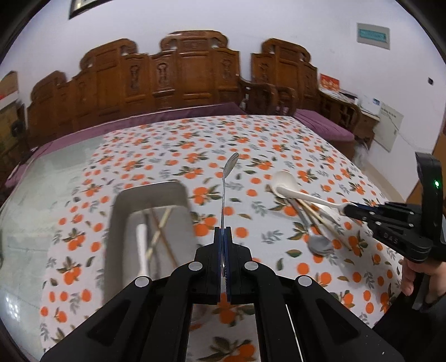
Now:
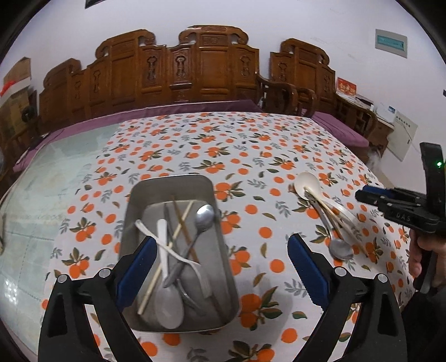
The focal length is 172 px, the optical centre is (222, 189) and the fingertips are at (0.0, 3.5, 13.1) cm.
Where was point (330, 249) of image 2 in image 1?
[309, 245]
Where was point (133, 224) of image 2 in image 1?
[117, 232]
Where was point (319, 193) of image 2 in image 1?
[297, 191]
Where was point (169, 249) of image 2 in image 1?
[149, 254]
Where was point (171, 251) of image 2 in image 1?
[151, 255]
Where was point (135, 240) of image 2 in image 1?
[120, 246]
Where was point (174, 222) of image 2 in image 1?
[152, 228]
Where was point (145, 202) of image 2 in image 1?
[128, 211]
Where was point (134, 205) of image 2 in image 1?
[117, 213]
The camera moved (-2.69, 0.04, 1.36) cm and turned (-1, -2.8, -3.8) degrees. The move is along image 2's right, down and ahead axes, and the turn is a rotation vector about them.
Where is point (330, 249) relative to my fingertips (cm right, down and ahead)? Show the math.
In image 1: (309, 245)
Lens distortion: too large to triangulate
Estimated depth ≈ 22.1 cm
Right of the camera ≈ 17.2 cm
Down from the camera ≈ 9.5 cm
Offset = (right, down, depth) - fingertips = (17.2, 9.5, 22.1) - (0.0, 3.5, 13.1) = (17.2, 6.0, 9.0) cm
Between the fingers? no
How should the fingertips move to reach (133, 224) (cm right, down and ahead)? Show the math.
In image 1: (117, 232)
Lens distortion: too large to triangulate
Estimated depth ≈ 21.3 cm
Right of the camera ≈ -12.5 cm
Down from the camera ≈ 4.9 cm
Offset = (right, down, depth) - fingertips = (-12.5, 4.9, 21.3) - (0.0, 3.5, 13.1) = (-12.5, 1.4, 8.2) cm
Between the fingers? no
